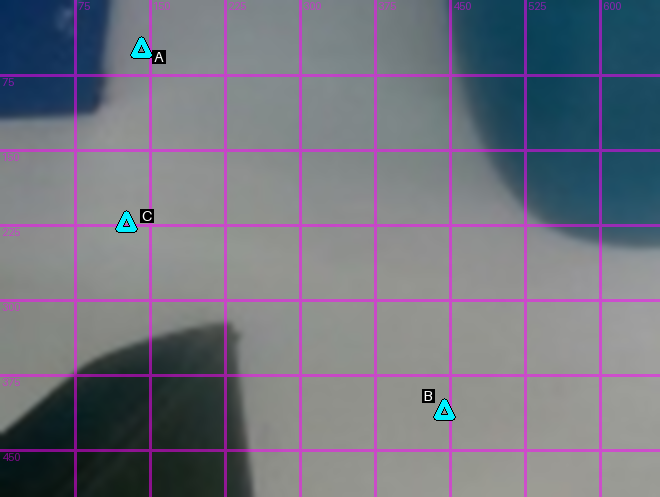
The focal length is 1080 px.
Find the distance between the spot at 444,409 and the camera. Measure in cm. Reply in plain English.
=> The z-distance from the camera to the spot at 444,409 is 30.1 centimetres.
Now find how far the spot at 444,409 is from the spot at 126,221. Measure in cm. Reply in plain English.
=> Measured point to point, the spot at 126,221 and the spot at 444,409 are 9.8 centimetres apart.
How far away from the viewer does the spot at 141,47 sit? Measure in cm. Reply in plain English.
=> The image puts the spot at 141,47 at a depth of 29.7 centimetres.
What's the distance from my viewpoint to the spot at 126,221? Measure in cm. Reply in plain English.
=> The spot at 126,221 sits 30.5 centimetres from the camera.
